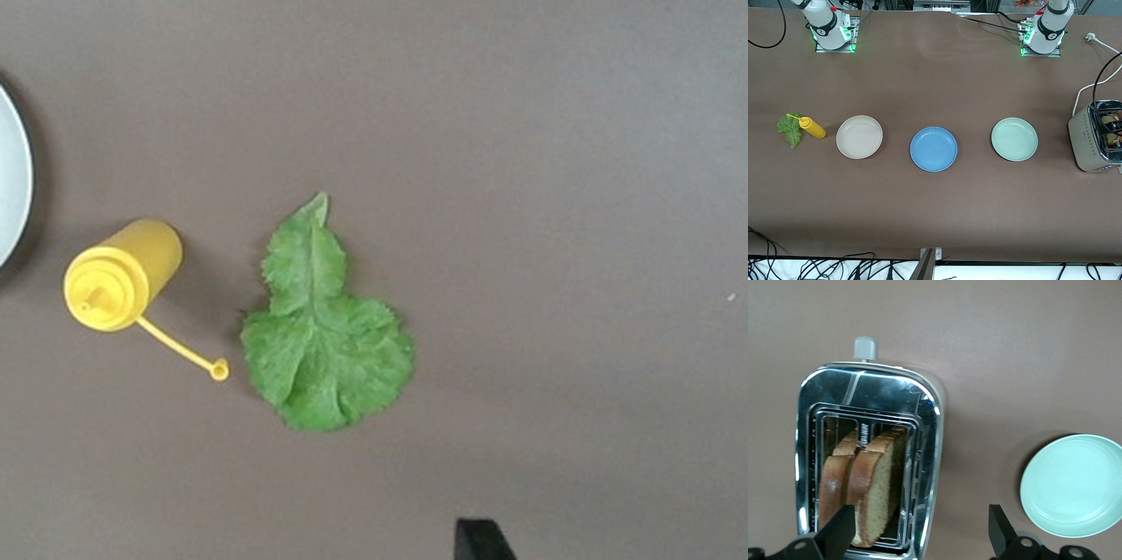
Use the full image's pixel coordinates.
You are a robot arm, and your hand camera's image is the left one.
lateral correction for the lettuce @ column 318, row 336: right
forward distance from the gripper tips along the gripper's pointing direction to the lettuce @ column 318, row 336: 40.7 centimeters
